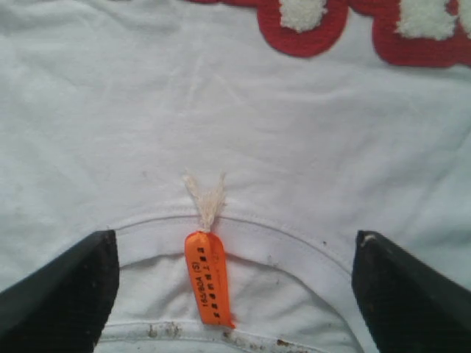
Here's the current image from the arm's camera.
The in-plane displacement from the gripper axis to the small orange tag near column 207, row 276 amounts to 0.014 metres to the left and 0.037 metres down.
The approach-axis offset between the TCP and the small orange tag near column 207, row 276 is 0.038 metres.
